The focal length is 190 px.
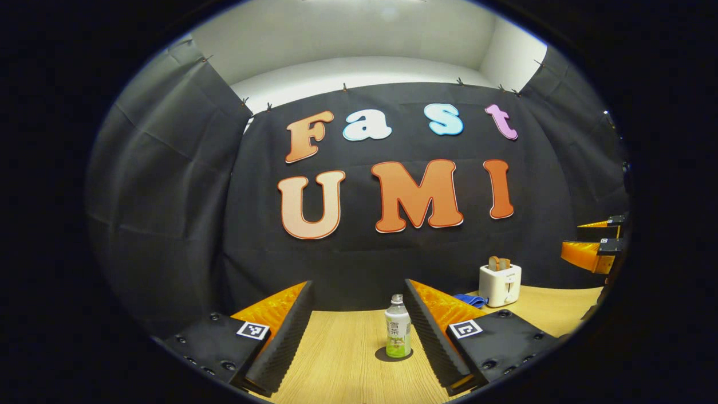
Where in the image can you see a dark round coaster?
(381, 355)

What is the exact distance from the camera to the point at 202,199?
600 millimetres

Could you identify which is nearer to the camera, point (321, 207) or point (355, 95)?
point (321, 207)

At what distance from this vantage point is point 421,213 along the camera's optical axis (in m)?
0.630

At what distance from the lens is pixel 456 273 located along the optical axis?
0.596m

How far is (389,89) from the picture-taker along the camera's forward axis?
85.5 centimetres

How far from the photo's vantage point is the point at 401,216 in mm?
639

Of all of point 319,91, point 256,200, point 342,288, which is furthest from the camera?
point 319,91

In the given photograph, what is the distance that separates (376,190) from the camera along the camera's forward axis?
2.222 ft

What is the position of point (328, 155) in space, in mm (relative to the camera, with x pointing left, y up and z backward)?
(130, 229, -765)

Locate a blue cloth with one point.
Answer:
(470, 300)

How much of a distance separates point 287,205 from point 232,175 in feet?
1.507

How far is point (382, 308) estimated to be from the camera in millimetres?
596

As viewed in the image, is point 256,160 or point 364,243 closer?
point 364,243

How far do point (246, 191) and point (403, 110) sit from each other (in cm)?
90.3

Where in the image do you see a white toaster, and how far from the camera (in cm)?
(499,285), 39.1 cm

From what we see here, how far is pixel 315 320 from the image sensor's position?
518 mm

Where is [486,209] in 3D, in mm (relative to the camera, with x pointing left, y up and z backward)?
(-522, -33, -618)

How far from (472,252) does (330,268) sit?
560mm

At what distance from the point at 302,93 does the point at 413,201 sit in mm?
1141
